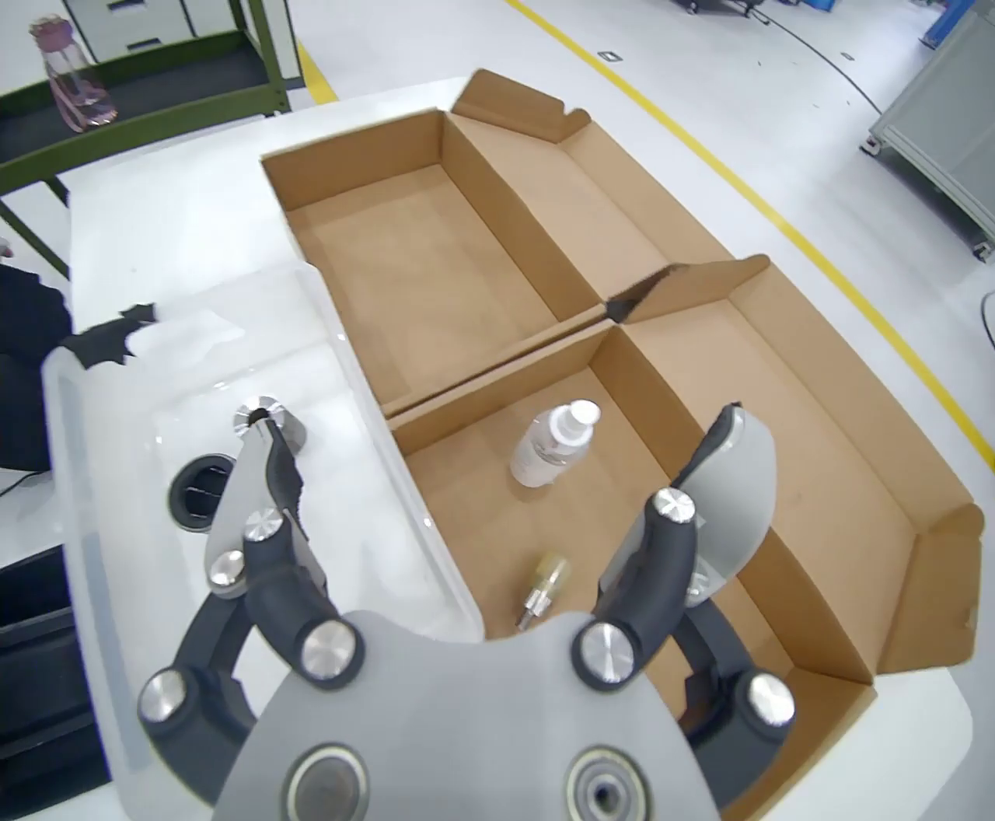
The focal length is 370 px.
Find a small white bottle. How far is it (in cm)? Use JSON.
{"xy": [553, 444], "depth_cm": 22.8}
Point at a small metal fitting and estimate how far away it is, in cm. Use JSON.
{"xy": [542, 587], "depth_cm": 27.2}
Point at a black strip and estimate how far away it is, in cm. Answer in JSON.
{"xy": [117, 341], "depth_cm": 25.1}
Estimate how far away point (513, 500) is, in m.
0.315
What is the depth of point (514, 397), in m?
0.337
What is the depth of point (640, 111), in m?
1.621
